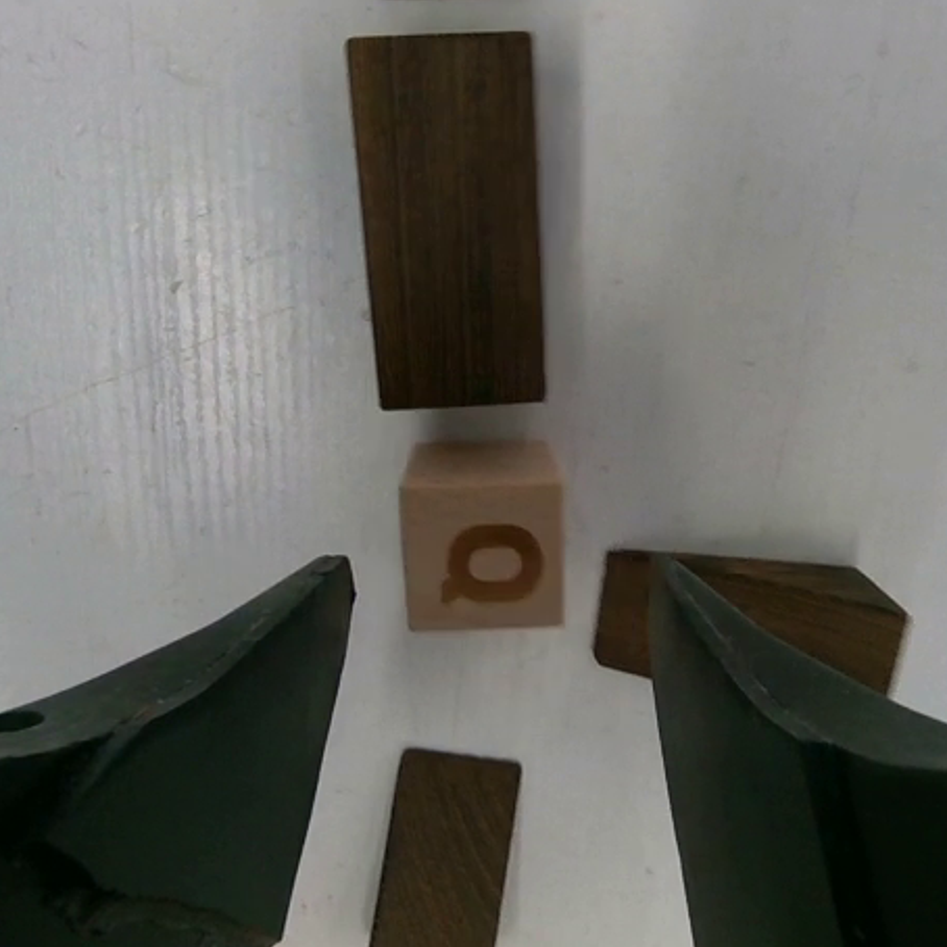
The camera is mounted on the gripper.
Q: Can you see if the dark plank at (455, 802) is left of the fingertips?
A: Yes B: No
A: A: Yes
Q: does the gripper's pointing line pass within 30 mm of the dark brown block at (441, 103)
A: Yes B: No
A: B: No
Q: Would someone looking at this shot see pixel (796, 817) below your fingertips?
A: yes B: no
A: A: yes
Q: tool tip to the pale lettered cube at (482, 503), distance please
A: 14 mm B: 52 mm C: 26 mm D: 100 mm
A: A: 14 mm
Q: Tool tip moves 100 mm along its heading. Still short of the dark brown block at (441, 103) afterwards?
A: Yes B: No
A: B: No
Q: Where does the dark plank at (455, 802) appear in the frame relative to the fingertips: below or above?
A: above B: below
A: B: below
